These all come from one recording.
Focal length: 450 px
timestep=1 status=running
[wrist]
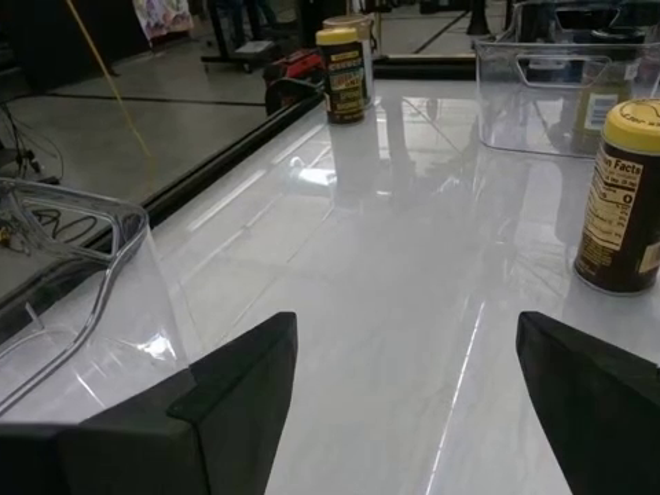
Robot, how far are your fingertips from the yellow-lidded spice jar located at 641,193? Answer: The yellow-lidded spice jar located at 641,193 is 19.3cm away.
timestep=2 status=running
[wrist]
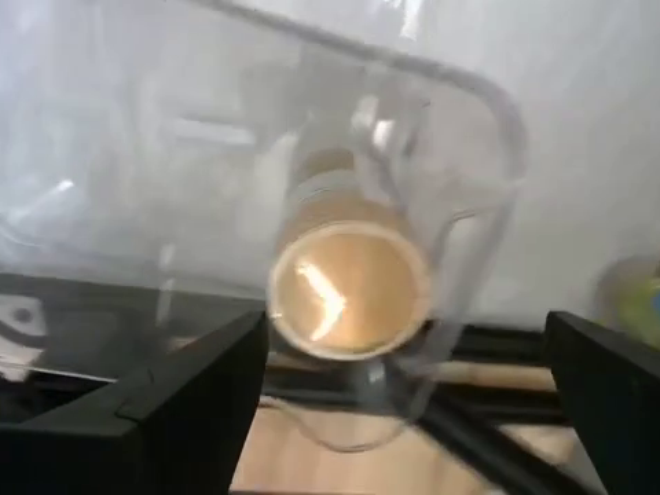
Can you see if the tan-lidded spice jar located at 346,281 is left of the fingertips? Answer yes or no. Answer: yes
